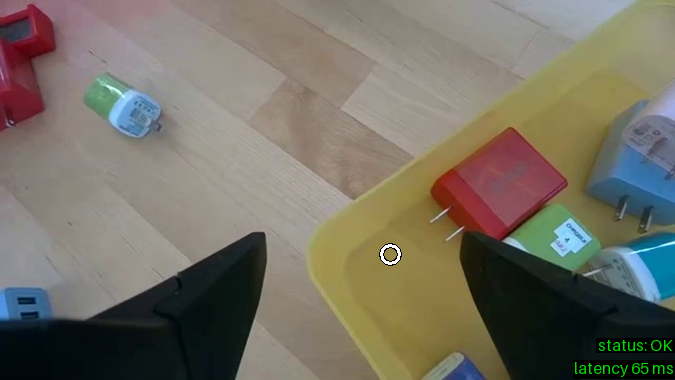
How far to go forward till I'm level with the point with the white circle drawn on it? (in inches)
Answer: Roughly 3.3 inches.
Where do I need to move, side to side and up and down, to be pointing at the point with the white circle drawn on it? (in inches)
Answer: 0.8 inches to the right / 2.1 inches down.
